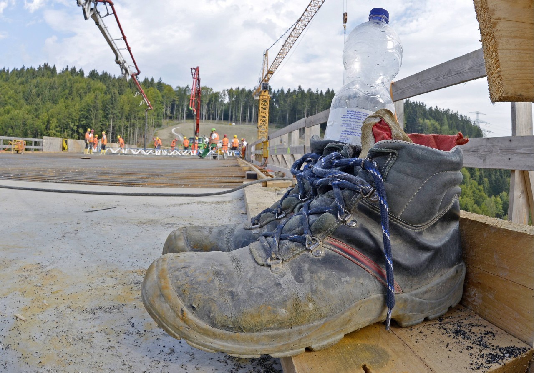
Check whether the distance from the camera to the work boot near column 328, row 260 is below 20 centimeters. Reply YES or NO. NO.
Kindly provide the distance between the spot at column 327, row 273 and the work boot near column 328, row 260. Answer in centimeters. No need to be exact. Approx. 1 centimeter.
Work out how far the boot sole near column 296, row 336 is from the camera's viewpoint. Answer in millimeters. Approx. 348 millimeters.
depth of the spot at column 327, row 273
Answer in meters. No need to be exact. Approx. 0.36 meters.
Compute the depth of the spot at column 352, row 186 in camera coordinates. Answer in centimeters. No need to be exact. Approx. 37 centimeters.
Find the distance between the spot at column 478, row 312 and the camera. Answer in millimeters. Approx. 411 millimeters.
